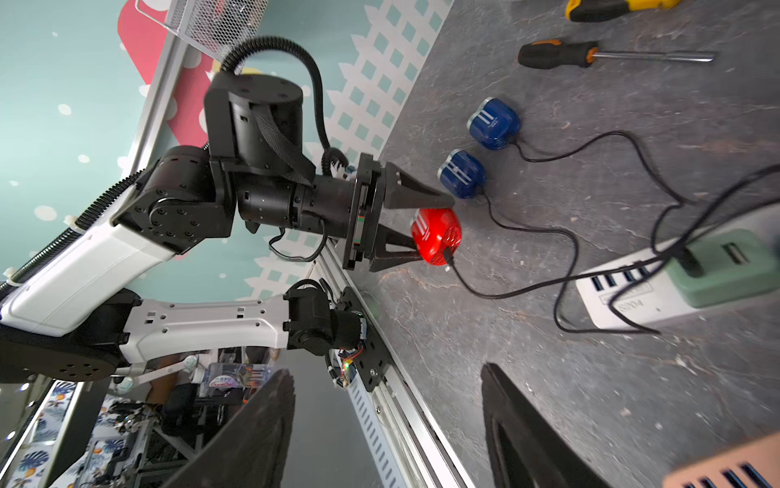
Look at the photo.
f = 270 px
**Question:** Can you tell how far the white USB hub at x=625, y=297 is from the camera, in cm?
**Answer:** 21.7 cm.

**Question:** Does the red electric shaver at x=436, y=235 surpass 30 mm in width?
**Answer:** yep

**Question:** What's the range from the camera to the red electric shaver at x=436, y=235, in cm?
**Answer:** Estimated at 26.8 cm.

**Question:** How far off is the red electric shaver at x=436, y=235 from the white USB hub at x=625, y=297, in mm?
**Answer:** The distance is about 157 mm.

